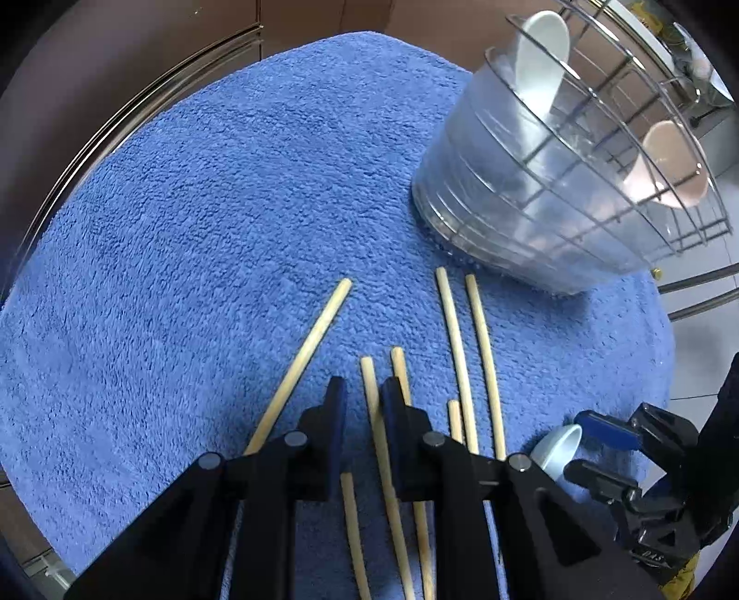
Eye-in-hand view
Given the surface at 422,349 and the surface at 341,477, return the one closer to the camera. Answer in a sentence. Between the surface at 422,349 and the surface at 341,477, the one closer to the camera is the surface at 341,477.
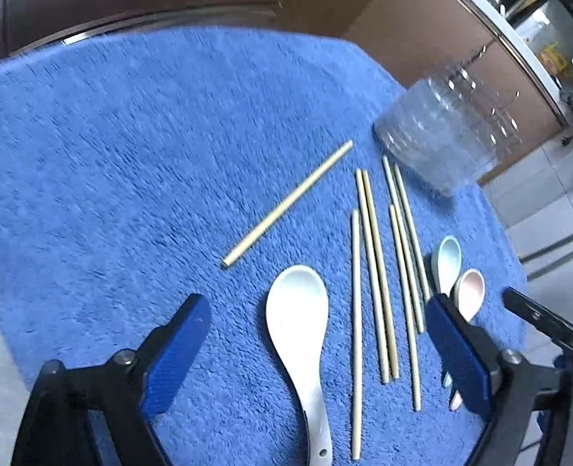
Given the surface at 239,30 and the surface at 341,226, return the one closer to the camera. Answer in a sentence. Between the surface at 239,30 and the surface at 341,226, the one closer to the camera is the surface at 341,226.
